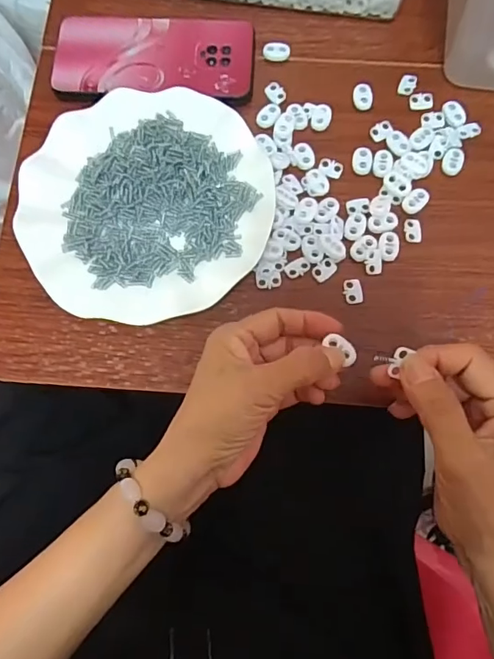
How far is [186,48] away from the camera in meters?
0.402

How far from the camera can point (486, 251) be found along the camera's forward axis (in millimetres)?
364

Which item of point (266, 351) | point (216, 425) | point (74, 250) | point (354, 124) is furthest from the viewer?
point (354, 124)

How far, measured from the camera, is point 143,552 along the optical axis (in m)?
0.281

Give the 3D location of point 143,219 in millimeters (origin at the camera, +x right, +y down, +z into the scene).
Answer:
(-79, -83, 367)

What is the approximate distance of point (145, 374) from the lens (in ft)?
1.149

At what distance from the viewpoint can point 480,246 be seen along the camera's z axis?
0.366 metres

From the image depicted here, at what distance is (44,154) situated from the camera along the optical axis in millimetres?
367

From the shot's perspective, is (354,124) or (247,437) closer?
(247,437)

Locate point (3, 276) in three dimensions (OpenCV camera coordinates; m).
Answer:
(-0.183, -0.040, 0.364)

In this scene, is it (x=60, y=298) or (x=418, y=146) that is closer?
(x=60, y=298)

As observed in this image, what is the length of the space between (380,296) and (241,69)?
0.221 meters

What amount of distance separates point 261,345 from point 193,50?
0.858 feet

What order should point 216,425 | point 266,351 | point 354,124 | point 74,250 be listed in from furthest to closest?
point 354,124 → point 74,250 → point 266,351 → point 216,425

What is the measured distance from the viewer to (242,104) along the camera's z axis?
1.304ft

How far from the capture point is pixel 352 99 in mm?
396

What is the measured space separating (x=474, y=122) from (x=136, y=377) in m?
0.331

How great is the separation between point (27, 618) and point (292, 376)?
7.47 inches

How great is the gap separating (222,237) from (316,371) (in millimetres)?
136

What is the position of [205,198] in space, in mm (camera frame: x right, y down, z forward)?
(-32, -99, 366)

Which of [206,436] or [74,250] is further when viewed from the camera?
[74,250]

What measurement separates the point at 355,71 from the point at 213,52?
119mm

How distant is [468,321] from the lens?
0.352 meters
